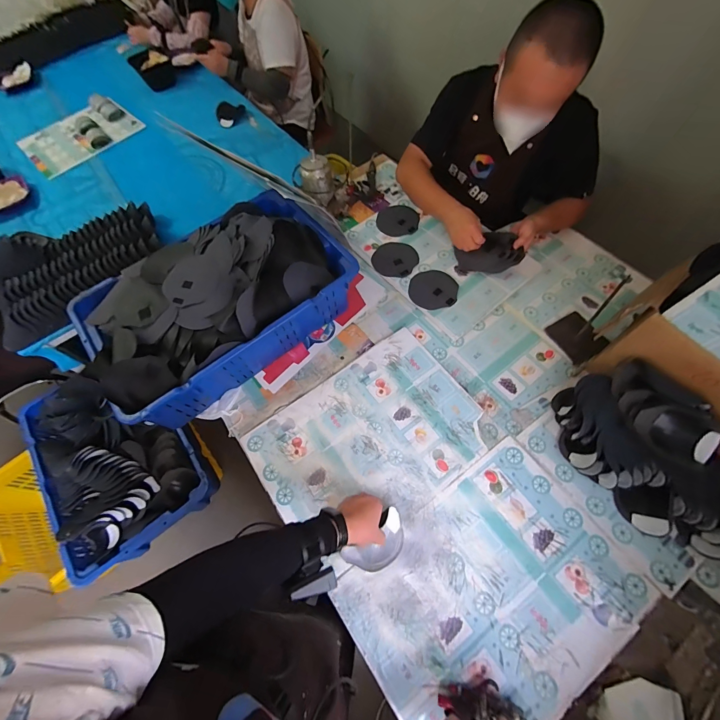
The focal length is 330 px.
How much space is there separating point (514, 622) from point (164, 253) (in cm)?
120.1

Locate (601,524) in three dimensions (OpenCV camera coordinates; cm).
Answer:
(53.0, 36.2, 72.9)

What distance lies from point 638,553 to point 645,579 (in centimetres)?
4.6

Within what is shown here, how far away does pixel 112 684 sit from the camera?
245mm

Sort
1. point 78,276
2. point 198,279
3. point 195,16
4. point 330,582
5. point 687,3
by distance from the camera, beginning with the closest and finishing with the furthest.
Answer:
1. point 330,582
2. point 198,279
3. point 78,276
4. point 687,3
5. point 195,16

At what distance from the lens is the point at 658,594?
0.664 metres

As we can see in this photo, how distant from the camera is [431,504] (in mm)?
748

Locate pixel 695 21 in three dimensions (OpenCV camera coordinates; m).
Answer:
(1.220, -1.232, 1.207)

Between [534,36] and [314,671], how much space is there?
123.5 centimetres

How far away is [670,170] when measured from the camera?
1.411 meters

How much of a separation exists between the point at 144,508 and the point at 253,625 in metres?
0.781

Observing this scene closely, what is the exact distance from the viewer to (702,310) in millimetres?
571

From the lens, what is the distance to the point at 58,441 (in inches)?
42.16

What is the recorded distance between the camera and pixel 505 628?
65.3 cm

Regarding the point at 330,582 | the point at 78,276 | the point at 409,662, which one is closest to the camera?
the point at 330,582

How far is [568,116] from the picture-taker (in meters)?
0.967

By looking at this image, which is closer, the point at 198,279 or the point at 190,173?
the point at 198,279

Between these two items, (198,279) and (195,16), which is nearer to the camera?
(198,279)

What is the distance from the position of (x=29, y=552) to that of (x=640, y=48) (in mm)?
3150

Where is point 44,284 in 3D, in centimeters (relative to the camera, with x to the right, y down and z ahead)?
(-96.0, -23.1, 100.9)

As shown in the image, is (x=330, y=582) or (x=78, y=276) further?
(x=78, y=276)

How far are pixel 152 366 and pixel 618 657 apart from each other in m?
1.117

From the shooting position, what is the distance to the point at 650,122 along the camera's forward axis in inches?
57.13
